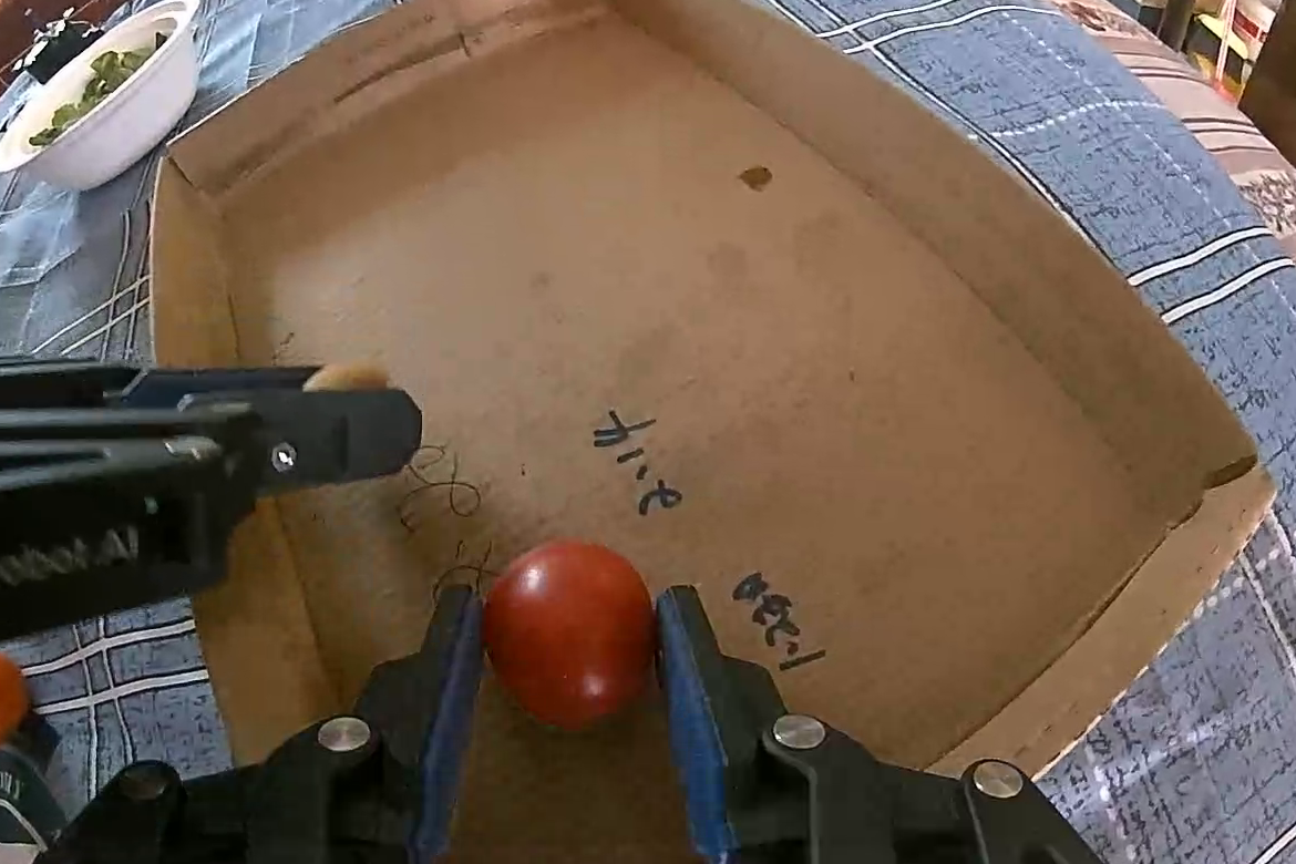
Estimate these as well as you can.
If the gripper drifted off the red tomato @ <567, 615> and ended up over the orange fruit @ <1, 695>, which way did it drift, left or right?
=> left
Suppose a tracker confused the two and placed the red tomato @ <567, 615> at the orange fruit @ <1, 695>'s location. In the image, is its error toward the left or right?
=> left
